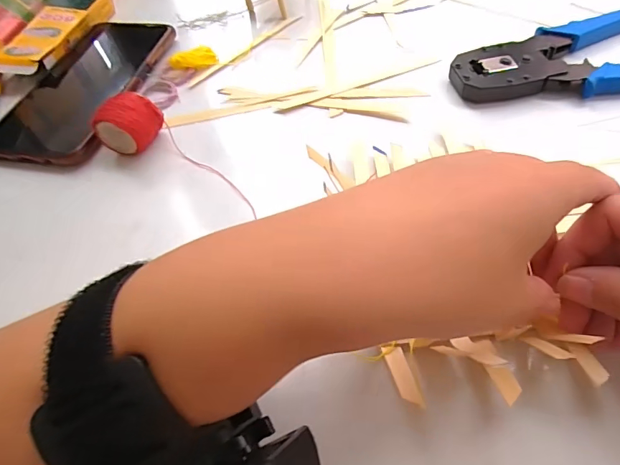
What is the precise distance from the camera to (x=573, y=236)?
0.182 meters

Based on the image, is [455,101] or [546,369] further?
[455,101]

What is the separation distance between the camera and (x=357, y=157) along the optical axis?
10.92 inches

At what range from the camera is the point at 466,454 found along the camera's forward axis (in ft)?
0.606

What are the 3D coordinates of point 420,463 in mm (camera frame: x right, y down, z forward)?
(49, 100, 185)

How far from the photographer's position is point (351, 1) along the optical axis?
0.402m

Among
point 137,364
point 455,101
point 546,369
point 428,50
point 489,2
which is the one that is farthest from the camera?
point 489,2

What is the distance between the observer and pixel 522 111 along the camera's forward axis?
298 mm

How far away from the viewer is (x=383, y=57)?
35.3 centimetres

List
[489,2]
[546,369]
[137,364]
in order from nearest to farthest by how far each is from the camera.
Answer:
[137,364] < [546,369] < [489,2]

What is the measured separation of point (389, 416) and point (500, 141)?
196 mm

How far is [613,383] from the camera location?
7.35 inches

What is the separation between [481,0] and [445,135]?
203mm

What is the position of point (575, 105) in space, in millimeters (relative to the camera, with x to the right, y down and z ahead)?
(202, -97, 297)

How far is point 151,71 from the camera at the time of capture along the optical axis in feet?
1.196

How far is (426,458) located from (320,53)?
31.1cm

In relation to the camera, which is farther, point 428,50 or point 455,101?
point 428,50

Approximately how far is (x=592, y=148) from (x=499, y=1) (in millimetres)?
205

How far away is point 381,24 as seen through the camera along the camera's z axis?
0.381 meters

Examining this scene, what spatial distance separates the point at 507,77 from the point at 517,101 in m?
0.020

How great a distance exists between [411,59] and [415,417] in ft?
0.918

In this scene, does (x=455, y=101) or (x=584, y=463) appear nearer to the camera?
(x=584, y=463)

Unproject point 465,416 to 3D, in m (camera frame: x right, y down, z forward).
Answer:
(0.073, 0.085, 0.193)
